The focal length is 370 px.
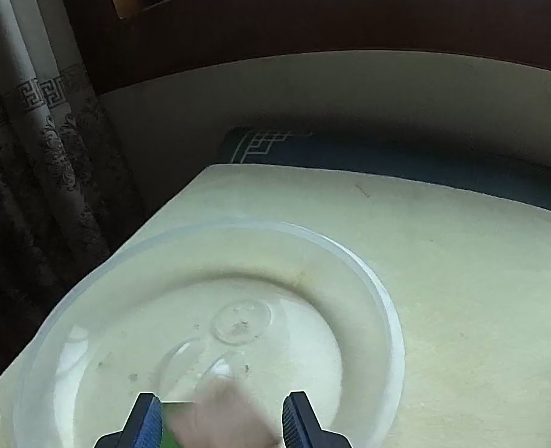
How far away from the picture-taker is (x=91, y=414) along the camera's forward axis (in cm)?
17.6

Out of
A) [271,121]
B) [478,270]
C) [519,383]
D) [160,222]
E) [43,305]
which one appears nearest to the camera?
[519,383]

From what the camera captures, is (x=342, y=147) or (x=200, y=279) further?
(x=342, y=147)

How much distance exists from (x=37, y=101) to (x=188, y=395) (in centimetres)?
46.8

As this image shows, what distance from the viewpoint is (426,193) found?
314mm

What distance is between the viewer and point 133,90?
517 millimetres

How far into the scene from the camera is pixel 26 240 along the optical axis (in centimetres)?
51.7

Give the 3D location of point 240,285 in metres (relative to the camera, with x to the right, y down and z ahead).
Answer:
(-0.024, 0.042, 0.253)

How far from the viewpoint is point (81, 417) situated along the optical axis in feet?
0.570

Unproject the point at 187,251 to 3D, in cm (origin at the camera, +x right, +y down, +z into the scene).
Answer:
(-6.5, 2.0, 27.2)

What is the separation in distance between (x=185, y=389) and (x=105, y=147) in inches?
17.81

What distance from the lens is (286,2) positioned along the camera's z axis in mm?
371

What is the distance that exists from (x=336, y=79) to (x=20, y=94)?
0.424 meters

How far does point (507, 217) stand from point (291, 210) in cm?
19.1

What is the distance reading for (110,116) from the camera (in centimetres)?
55.3

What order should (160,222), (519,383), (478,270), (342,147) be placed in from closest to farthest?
(519,383)
(478,270)
(160,222)
(342,147)

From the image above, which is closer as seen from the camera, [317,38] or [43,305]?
[317,38]

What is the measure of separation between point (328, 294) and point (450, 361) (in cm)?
8.6

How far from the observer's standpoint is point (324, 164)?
37.8 cm

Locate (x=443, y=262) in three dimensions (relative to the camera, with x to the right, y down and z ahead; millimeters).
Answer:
(119, 22, 243)

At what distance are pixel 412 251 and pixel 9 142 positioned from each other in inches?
22.84

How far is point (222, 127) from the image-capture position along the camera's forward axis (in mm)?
495

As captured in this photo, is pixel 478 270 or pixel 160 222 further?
pixel 160 222
